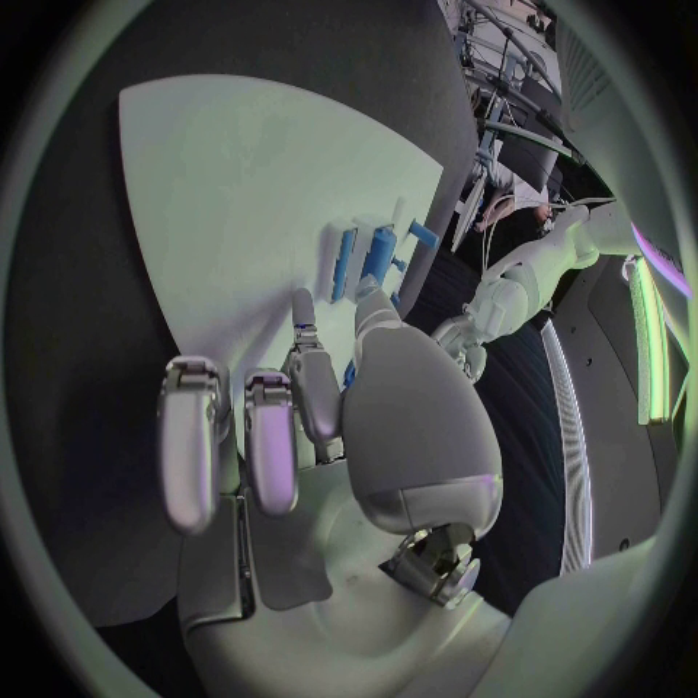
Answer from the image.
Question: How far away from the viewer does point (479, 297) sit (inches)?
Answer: approximately 13.6in

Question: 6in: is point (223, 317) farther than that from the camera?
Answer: no

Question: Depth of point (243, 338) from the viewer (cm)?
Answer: approximately 11.7cm

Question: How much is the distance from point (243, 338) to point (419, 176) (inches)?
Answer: approximately 10.1in

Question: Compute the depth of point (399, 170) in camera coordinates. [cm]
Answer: approximately 16.6cm

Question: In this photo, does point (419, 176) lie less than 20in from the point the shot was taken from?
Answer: yes

